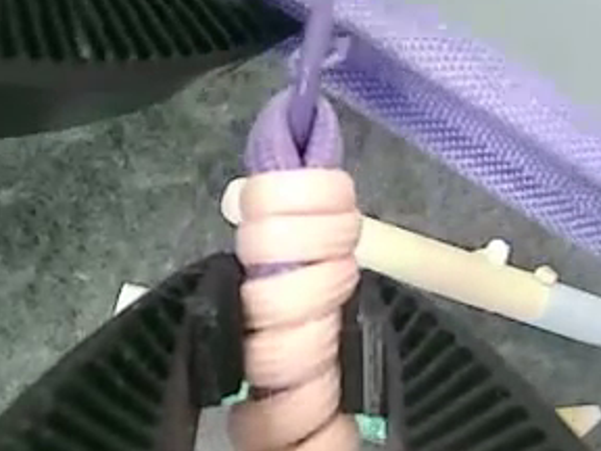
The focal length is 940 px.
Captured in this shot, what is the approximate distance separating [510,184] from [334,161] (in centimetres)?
4.9

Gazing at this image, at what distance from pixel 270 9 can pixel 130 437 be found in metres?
0.08

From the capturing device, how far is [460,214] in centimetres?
23.0

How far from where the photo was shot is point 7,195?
216mm

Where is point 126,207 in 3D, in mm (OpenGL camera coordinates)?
(-40, 4, -219)

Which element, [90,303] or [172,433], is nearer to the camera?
[172,433]

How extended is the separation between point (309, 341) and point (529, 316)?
10.9 cm

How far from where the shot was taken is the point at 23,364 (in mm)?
218

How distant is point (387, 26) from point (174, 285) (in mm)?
58

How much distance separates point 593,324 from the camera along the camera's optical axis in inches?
8.99

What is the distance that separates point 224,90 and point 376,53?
6.9 centimetres

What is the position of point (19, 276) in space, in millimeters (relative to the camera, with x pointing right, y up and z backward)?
(-62, -11, -217)

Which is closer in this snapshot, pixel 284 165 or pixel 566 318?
pixel 284 165

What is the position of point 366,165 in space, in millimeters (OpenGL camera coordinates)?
(16, 14, -227)

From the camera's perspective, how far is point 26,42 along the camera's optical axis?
4.51 inches

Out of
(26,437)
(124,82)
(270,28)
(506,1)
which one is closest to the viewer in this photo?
(26,437)

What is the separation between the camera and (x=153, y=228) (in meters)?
0.22

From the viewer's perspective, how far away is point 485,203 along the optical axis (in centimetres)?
23.1

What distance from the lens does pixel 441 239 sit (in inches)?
9.04

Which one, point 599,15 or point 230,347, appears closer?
point 230,347

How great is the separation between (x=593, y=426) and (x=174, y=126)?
12.7 centimetres

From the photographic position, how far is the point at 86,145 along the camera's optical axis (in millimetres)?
217

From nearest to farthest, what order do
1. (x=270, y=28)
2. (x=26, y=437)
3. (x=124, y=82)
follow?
(x=26, y=437) → (x=124, y=82) → (x=270, y=28)
